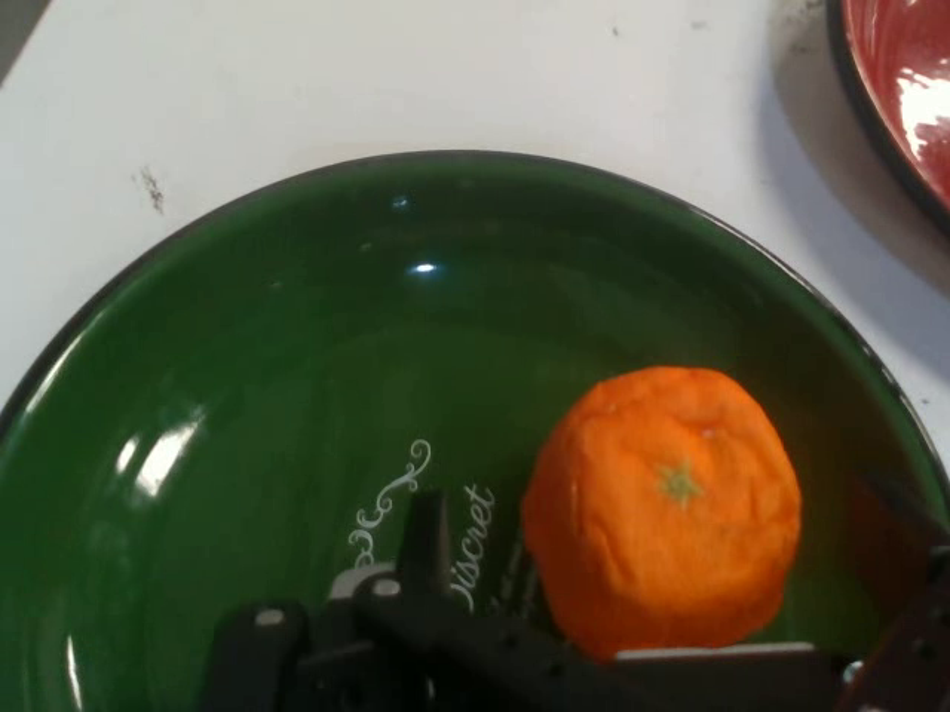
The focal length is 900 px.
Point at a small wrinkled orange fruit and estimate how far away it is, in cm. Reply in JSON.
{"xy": [662, 503], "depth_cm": 18.2}
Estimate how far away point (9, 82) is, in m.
0.289
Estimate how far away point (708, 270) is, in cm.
23.8
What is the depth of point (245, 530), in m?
0.223
